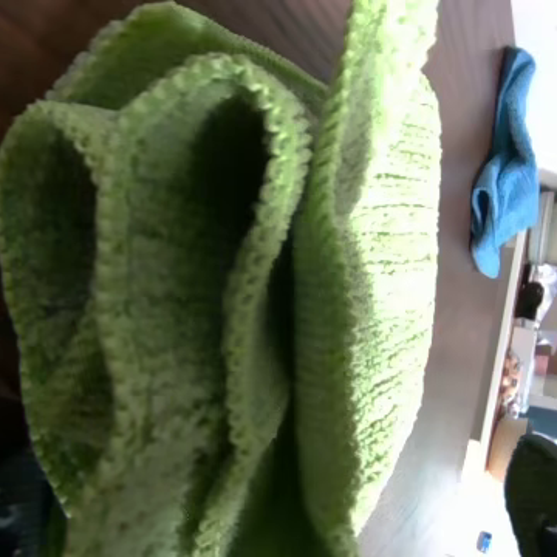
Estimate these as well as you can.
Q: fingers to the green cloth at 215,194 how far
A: About 5.3cm from the green cloth at 215,194.
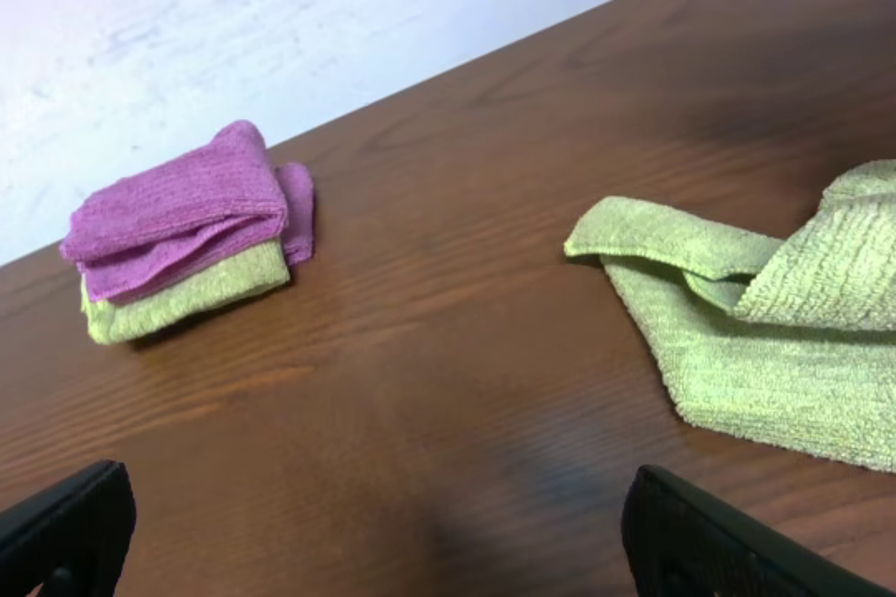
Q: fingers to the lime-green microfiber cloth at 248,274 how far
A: About 29.9cm from the lime-green microfiber cloth at 248,274.
